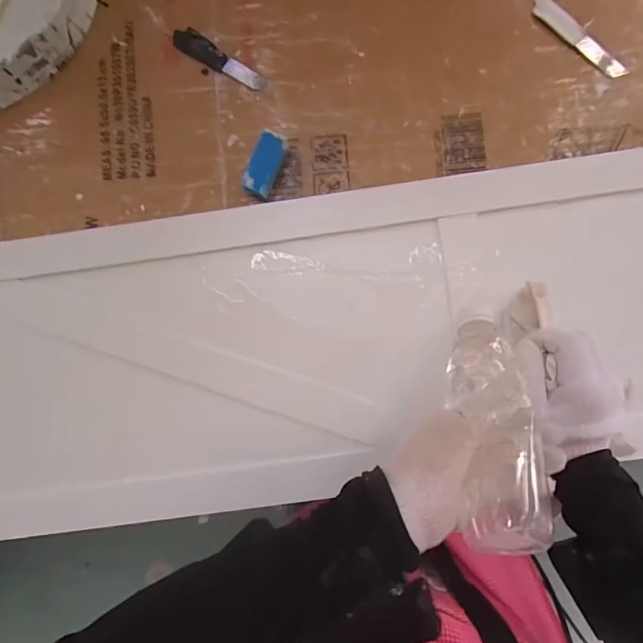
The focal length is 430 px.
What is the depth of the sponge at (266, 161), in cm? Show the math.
Edges: (277, 134), (252, 195)
True size across the line of sight ≈ 6.8 cm
Size in the image = √((277 - 252)² + (195 - 134)²) = 66 px
Distance = focal length · true size / size in the image = 430 · 6.8 / 66 = 44.3 cm
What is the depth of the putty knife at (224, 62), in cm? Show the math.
Edges: (173, 31), (263, 88)
True size across the line of sight ≈ 11.1 cm
Size in the image = √((263 - 173)² + (88 - 31)²) = 107 px
Distance = focal length · true size / size in the image = 430 · 11.1 / 107 = 44.6 cm
